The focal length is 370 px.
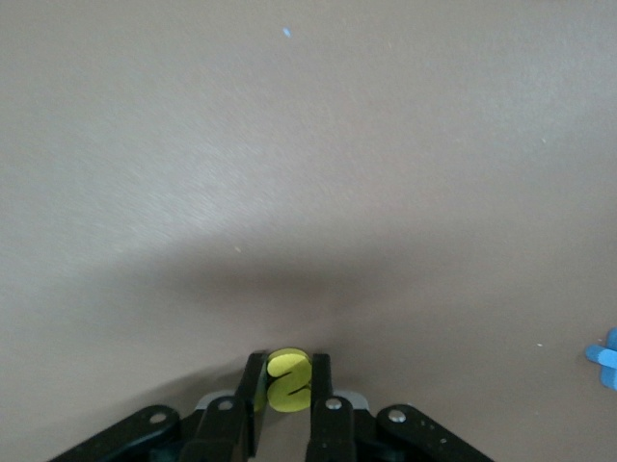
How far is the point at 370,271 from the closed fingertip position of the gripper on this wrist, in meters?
0.059

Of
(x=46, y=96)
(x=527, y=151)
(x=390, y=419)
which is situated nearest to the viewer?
(x=390, y=419)

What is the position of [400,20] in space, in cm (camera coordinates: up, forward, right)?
(9.8, 16.9, 4.1)

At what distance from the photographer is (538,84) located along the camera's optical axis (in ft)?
0.597

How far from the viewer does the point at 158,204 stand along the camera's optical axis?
0.152 m

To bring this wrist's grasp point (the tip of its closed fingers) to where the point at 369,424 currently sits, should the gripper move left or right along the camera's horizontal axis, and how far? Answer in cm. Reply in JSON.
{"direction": "right", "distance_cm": 2.8}

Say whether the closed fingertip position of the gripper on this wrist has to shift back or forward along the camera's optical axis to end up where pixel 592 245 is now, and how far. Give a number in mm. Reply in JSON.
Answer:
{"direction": "forward", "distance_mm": 24}

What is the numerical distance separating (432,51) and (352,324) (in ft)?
0.430

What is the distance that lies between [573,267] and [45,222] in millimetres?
240

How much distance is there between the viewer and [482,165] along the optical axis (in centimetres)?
17.7

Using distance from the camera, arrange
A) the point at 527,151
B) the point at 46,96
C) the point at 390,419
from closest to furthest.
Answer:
the point at 390,419 < the point at 46,96 < the point at 527,151

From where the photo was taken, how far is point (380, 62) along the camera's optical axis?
0.550ft

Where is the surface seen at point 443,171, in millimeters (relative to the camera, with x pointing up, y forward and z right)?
(30, 174, 62)

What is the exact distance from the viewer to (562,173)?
0.607ft

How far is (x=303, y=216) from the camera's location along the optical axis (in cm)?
16.2

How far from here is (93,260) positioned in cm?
14.8

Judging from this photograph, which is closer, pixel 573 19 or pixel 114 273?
pixel 114 273

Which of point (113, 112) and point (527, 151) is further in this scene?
point (527, 151)

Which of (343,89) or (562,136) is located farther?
(562,136)

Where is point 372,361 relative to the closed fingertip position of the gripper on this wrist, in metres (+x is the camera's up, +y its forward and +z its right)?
(0.005, 0.004, 0.038)

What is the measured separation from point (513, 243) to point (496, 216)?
1.6 cm

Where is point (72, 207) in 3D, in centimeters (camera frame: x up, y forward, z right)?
(1.1, 14.6, -9.4)

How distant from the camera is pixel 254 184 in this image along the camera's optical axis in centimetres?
15.8

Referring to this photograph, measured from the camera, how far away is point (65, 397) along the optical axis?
0.146 m

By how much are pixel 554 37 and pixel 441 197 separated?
101 mm

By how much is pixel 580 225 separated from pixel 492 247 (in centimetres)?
5.1

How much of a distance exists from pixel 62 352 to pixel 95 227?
0.167ft
